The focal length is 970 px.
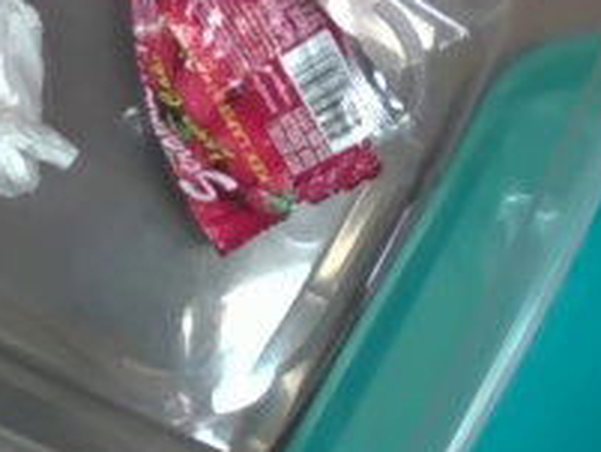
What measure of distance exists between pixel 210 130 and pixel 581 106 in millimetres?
106

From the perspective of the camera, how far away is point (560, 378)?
0.332 metres

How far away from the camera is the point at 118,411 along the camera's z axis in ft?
0.999

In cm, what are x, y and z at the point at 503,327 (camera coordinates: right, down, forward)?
(4.5, 2.3, 21.8)

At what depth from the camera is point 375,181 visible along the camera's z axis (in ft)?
1.051

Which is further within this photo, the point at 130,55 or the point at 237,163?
the point at 130,55

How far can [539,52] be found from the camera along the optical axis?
29.7cm

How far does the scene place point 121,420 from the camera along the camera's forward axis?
0.998ft

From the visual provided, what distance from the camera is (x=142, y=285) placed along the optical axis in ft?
1.004

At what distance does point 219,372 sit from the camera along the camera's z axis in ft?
1.019

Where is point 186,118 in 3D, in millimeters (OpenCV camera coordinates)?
(-33, -31, 284)

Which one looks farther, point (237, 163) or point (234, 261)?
point (234, 261)

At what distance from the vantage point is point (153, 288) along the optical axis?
0.307 m

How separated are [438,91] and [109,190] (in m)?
0.112

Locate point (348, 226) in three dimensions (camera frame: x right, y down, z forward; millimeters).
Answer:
(15, 0, 318)

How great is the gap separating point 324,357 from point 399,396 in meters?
0.061

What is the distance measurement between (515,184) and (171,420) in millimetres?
133

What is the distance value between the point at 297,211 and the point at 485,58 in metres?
0.080

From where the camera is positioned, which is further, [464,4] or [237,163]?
[464,4]

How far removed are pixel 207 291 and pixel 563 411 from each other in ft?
0.421

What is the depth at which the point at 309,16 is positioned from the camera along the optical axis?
29.0 centimetres
